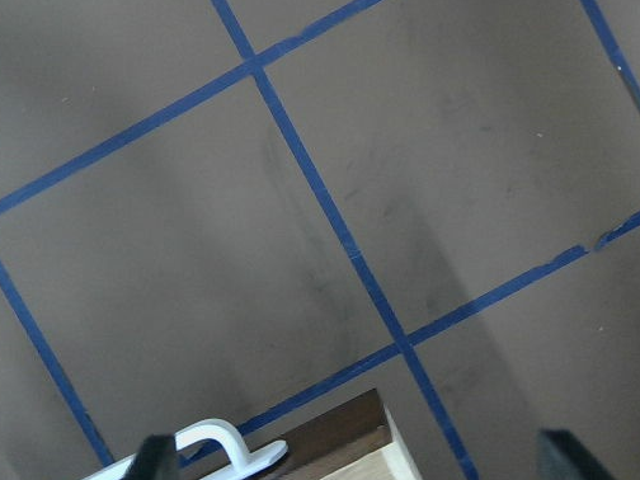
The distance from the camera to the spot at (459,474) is 465 millimeters.
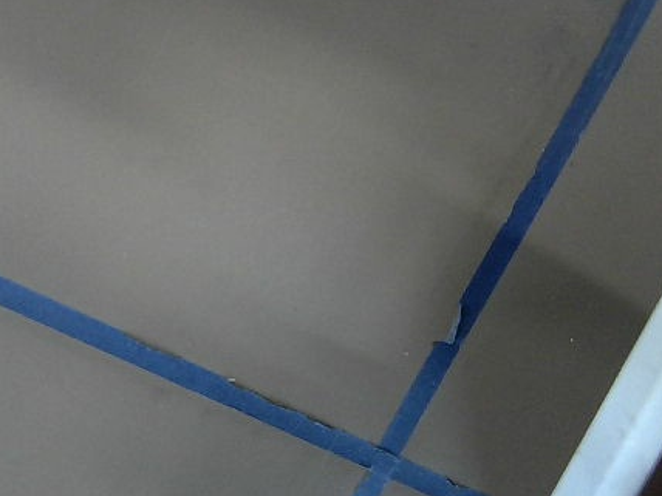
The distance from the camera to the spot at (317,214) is 263 millimeters.
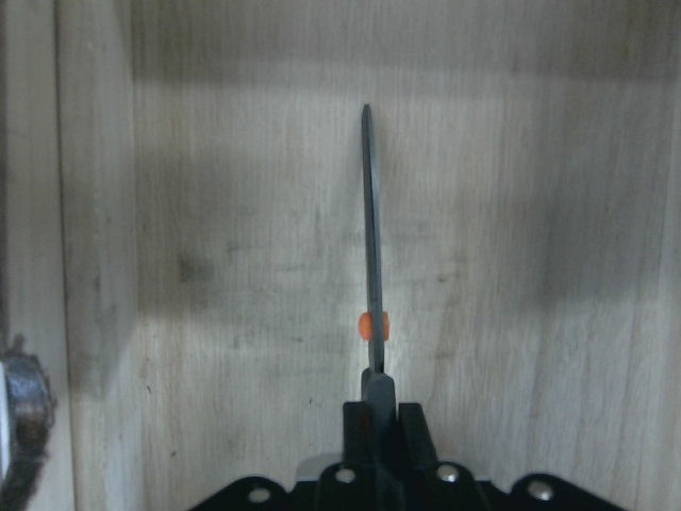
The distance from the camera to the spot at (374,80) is 183 millimeters.
